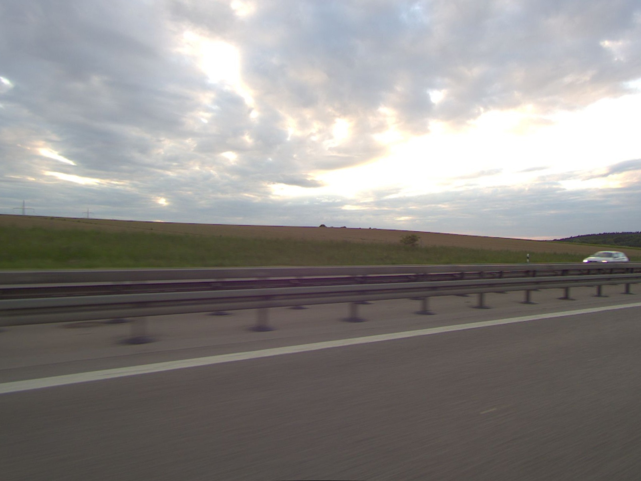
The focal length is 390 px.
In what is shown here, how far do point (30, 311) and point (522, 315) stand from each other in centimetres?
884

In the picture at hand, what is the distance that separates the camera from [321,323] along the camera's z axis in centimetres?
752

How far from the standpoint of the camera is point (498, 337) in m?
6.37

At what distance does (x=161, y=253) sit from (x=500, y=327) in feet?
69.0

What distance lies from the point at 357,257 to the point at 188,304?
84.1 ft

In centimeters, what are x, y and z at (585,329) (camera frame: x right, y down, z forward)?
(482, 155, 712)

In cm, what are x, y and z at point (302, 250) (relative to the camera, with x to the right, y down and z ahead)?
(-145, 78, 3260)

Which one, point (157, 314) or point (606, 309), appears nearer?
point (157, 314)

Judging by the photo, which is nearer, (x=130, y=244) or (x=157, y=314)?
(x=157, y=314)

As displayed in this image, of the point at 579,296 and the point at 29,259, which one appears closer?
the point at 579,296

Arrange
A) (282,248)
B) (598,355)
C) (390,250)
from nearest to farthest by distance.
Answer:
(598,355) < (282,248) < (390,250)

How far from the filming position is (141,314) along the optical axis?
18.5ft

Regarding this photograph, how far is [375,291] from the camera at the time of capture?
792 cm

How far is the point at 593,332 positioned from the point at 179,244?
26.1 m

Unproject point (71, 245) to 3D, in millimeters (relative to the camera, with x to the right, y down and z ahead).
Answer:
(-14366, 271, 22829)

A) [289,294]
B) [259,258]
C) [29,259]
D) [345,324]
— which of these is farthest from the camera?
[259,258]

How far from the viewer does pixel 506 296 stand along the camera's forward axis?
12374 millimetres

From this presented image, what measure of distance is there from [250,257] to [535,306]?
19969 mm

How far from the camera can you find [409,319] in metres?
8.07

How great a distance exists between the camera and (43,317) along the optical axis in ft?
16.5

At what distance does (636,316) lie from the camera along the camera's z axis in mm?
8775

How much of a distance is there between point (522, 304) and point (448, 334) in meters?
5.13

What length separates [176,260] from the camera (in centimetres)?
2374
